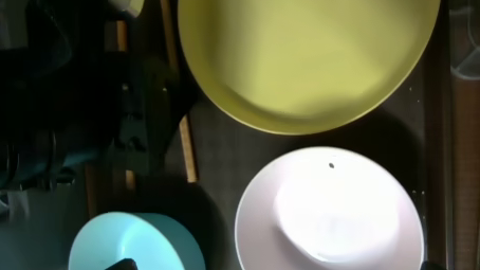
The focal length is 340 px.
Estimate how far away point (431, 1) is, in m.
0.213
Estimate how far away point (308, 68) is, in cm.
25.4
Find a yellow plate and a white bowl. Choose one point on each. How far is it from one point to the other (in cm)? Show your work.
Yellow plate: at (303, 43), depth ≈ 25.4 cm
White bowl: at (330, 244), depth ≈ 26.0 cm
Offset across the image ≈ 15.1 cm
Depth offset = 26.0 − 25.4 = 0.6 cm
Straight-line distance = √(offset across the image² + depth offset²) = √(15.1² + 0.6²) = 15.1 cm
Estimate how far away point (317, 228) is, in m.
0.262
